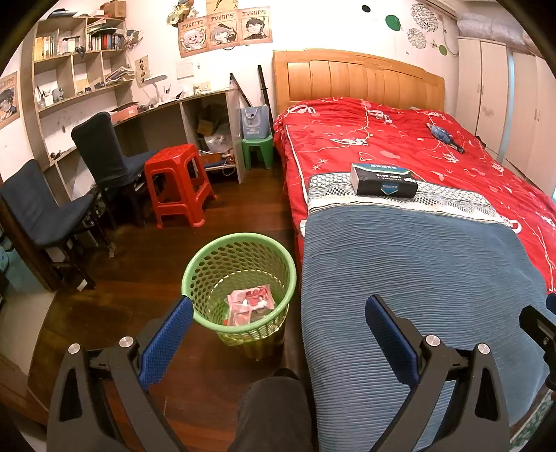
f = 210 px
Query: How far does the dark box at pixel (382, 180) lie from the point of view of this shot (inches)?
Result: Its depth is about 18.6 in.
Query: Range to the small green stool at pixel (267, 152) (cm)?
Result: About 174.8 cm from the camera.
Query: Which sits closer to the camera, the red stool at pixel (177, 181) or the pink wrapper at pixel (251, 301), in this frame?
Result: the pink wrapper
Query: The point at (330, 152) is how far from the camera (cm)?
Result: That's 71.9 cm.
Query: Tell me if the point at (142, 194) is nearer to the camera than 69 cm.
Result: No
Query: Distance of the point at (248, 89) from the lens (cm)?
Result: Roughly 158.0 cm from the viewpoint.
